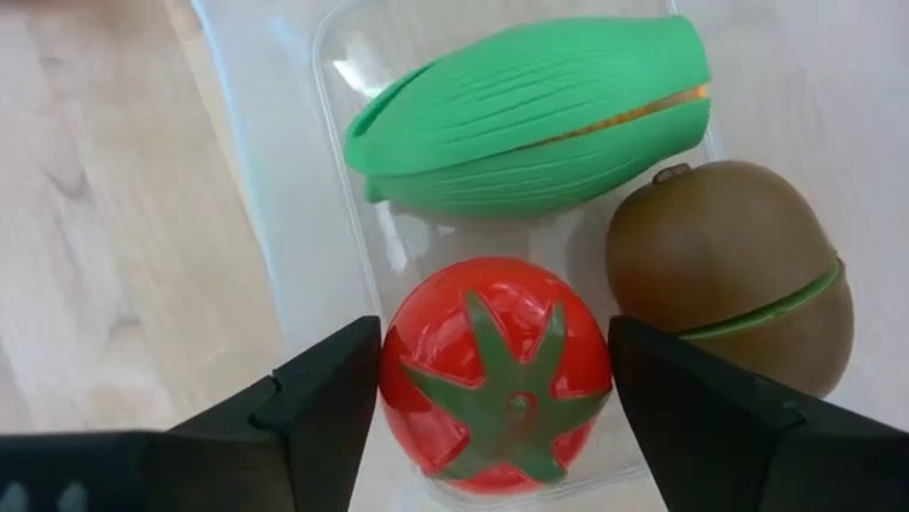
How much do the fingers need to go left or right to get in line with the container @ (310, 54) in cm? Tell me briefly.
About 5.9 centimetres to the left, I think.
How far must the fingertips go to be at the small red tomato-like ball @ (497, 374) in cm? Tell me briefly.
Something like 1.8 centimetres.
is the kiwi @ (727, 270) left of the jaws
no
